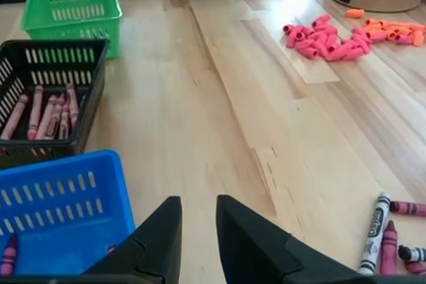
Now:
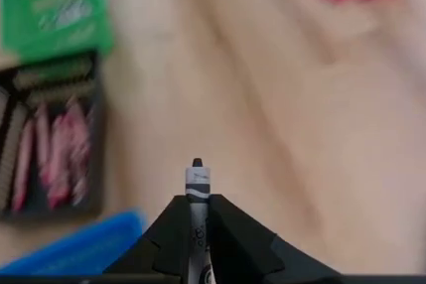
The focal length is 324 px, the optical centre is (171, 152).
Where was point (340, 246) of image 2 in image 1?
[289, 228]
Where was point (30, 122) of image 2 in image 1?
[24, 96]
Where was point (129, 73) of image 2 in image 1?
[126, 77]
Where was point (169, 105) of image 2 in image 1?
[156, 104]
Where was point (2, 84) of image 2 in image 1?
[8, 58]
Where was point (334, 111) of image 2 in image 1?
[297, 130]
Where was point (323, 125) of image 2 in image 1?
[286, 138]
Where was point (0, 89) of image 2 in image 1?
[8, 58]
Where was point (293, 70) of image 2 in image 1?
[267, 96]
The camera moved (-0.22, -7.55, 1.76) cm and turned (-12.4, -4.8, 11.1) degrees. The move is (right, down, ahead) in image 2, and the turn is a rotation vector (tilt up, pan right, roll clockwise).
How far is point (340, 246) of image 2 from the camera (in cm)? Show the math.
Same point in image 1: (289, 228)
Lens distortion: small
With the camera's turn undone = (289, 228) rotated by (12.4, 4.8, -11.1) degrees = (324, 131)
Disparity in y = 131 − 246 = -115 px
Pixels from centre = 131 − 152 = -21 px
Depth = (focal length × move down − pixels from centre × move ahead) / disparity = (324 × (-7.55) − (-21) × 1.76) / (-115) = (-2446.2 − (-36.96)) / (-115) = -2409.24 / (-115) = 20.9 cm
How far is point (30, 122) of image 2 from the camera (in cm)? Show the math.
Same point in image 1: (24, 96)
Lens distortion: small
With the camera's turn undone = (24, 96) rotated by (12.4, 4.8, -11.1) degrees = (34, 52)
Disparity in y = 52 − 122 = -70 px
Pixels from centre = 52 − 152 = -100 px
Depth = (focal length × move down − pixels from centre × move ahead) / disparity = (324 × (-7.55) − (-100) × 1.76) / (-70) = (-2446.2 − (-176)) / (-70) = -2270.2 / (-70) = 32.4 cm
